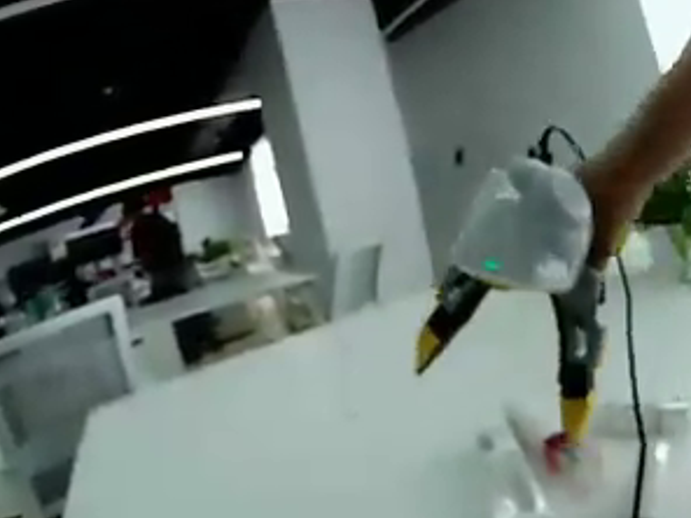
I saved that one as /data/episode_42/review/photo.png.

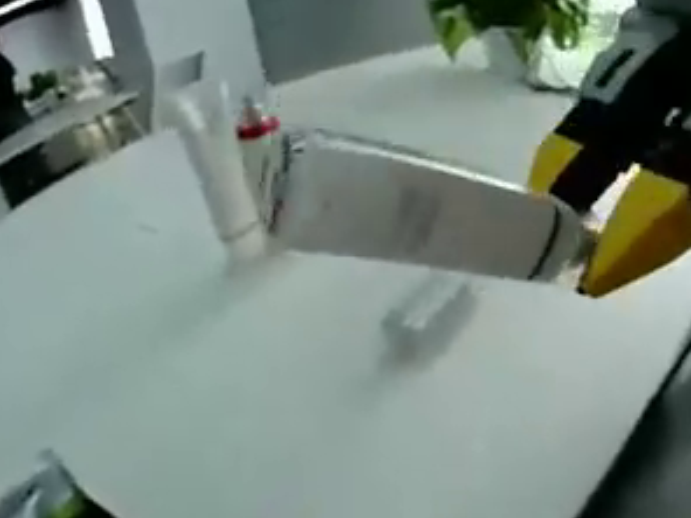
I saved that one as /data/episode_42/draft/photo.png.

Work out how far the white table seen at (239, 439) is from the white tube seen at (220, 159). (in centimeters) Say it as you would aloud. twenty-five centimetres
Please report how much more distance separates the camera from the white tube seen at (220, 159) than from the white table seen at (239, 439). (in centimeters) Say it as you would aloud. thirteen centimetres
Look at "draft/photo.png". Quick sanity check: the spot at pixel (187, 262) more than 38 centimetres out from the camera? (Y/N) Y
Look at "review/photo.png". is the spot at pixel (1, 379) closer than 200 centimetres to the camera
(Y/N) Y
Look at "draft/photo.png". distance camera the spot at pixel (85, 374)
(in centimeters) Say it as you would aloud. thirty-eight centimetres
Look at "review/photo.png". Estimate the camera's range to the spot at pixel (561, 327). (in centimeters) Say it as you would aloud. thirty-one centimetres
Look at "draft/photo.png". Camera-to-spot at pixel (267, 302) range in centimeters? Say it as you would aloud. forty-two centimetres
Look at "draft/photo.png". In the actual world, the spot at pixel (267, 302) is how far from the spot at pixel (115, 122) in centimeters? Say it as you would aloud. four hundred thirty-one centimetres
